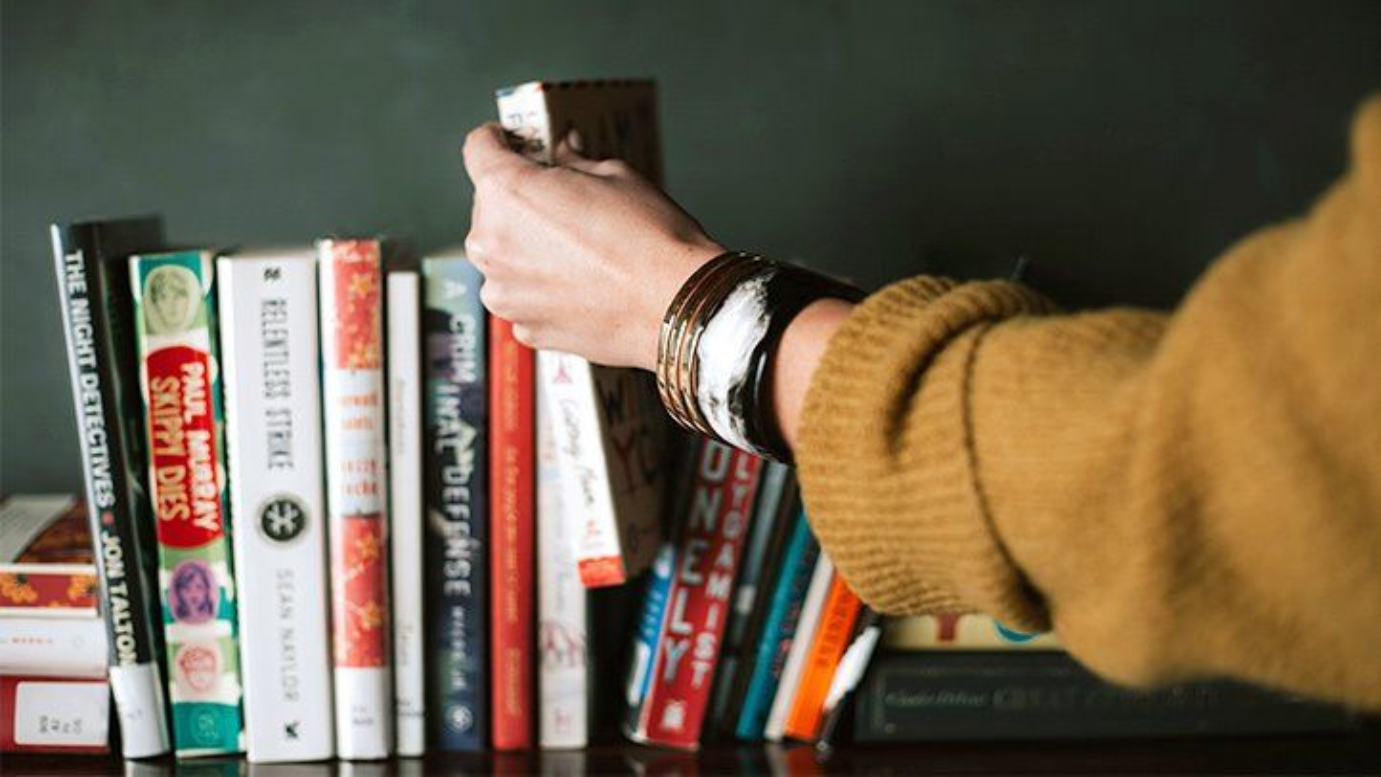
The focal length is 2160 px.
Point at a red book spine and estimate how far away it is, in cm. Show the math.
Position in the image: (513, 536)
Edge pixels: (505, 322), (513, 747)
Span in the image = sqrt((513 - 505)**2 + (747 - 322)**2) = 425 px
True span ~ 18.5 cm
Distance = focal length * true span / span in the image = 2160 * 18.5 / 425 = 94.0 cm
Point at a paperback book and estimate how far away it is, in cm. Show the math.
Position in the image: (115, 460)
Edge pixels: (92, 222), (142, 754)
Span in the image = sqrt((142 - 92)**2 + (754 - 222)**2) = 534 px
True span ~ 22.7 cm
Distance = focal length * true span / span in the image = 2160 * 22.7 / 534 = 91.8 cm
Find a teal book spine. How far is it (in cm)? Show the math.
Position in the image: (188, 496)
Edge pixels: (169, 255), (211, 753)
Span in the image = sqrt((211 - 169)**2 + (753 - 255)**2) = 500 px
True span ~ 21.3 cm
Distance = focal length * true span / span in the image = 2160 * 21.3 / 500 = 92.0 cm
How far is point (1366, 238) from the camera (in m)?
0.571
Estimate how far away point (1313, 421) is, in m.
0.581
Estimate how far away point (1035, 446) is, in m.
0.625
